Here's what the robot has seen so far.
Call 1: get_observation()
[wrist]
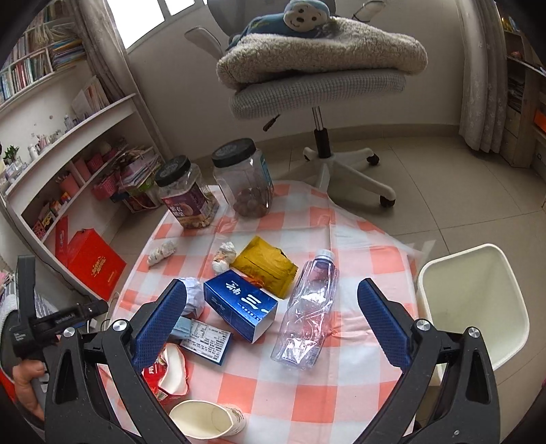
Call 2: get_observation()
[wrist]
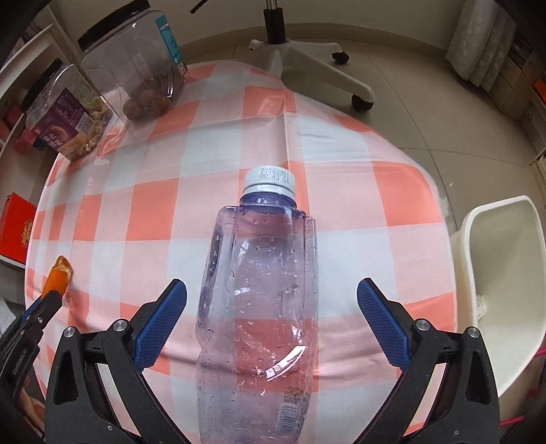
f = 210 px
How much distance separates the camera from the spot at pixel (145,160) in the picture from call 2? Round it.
0.18 m.
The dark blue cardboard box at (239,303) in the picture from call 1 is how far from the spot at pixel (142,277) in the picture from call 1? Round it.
0.33 m.
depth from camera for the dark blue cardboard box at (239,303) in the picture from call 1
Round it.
0.27 m.
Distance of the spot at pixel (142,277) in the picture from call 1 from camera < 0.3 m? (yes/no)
No.
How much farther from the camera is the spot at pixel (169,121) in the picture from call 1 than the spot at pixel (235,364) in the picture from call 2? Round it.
1.07 m.
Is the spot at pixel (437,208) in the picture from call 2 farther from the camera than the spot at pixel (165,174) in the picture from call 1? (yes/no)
No.
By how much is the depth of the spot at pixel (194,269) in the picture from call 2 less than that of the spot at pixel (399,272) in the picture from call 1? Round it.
0.14 m.
